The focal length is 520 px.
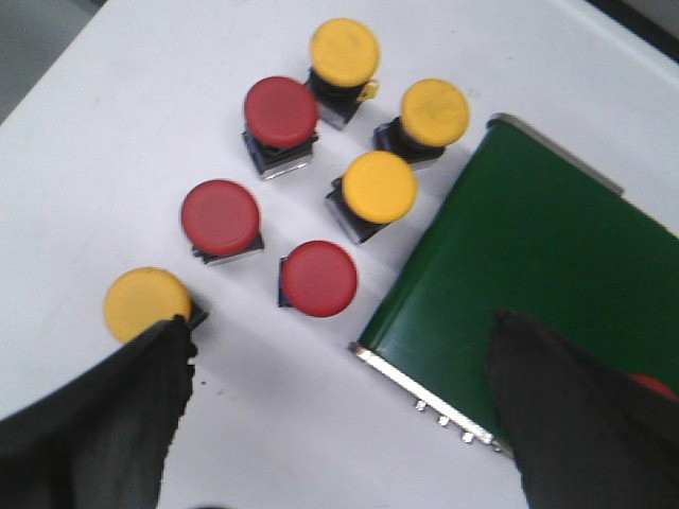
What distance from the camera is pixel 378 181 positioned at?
0.870 feet

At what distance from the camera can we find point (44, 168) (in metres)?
0.315

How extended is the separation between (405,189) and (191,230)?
10.8 centimetres

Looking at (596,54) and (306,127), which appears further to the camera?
(596,54)

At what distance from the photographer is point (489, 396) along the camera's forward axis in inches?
10.30

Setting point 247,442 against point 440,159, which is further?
point 440,159

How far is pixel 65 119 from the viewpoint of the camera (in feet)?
1.057

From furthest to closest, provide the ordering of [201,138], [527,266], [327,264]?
[201,138]
[527,266]
[327,264]

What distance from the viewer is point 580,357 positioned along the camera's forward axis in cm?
9.1

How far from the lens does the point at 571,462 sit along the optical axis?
8.6cm

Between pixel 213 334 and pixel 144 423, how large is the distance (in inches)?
8.88

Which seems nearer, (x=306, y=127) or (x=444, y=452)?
(x=306, y=127)

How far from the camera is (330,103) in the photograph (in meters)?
0.317

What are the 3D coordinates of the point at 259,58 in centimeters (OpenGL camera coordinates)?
(-5.4, 11.5, -34.8)

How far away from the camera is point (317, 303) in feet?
0.822

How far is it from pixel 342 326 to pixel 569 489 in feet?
0.795

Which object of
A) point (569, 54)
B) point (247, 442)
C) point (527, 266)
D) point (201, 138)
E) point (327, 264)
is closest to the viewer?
point (327, 264)

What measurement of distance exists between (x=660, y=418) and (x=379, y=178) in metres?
0.203

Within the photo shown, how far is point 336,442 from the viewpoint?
12.37 inches

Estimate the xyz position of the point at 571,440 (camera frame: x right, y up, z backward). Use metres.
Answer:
(0.038, -0.034, -0.086)

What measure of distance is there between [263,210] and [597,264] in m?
0.196

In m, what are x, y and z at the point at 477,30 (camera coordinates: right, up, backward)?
(0.098, 0.144, -0.375)

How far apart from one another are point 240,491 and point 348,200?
180 mm
